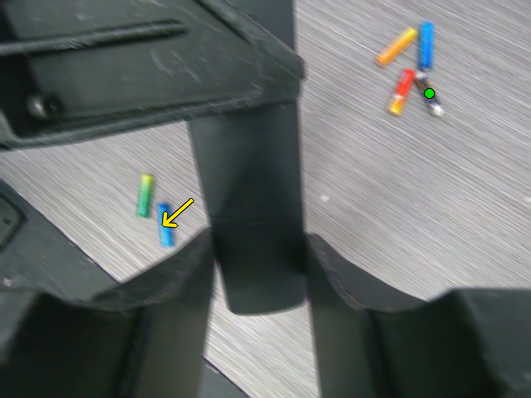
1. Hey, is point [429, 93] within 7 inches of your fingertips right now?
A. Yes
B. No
B
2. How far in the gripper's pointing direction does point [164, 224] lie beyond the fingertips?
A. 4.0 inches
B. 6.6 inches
A
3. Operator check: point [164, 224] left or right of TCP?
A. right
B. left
B
